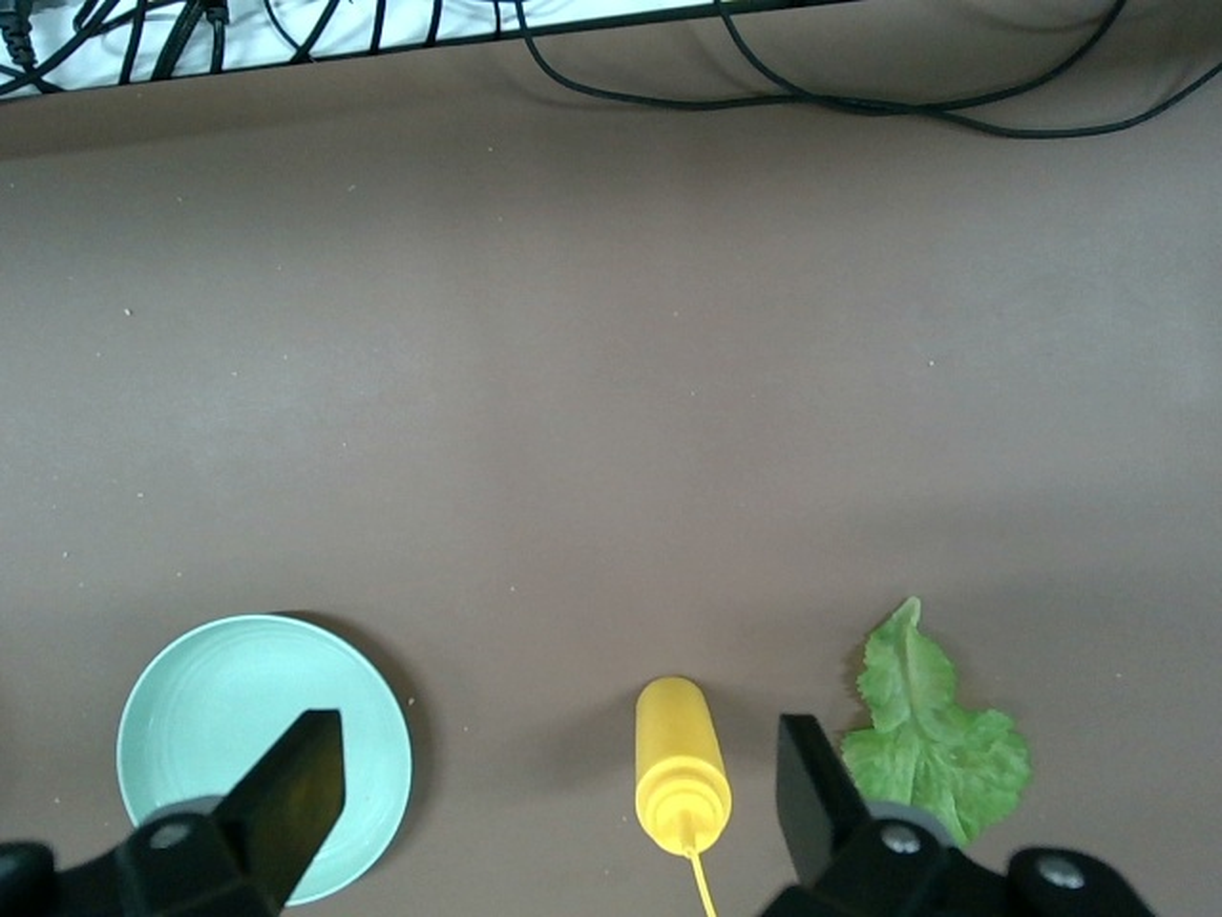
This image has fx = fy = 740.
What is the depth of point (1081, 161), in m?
0.479
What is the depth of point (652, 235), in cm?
49.0
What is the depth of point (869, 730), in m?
0.494
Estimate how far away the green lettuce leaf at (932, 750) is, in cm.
49.5
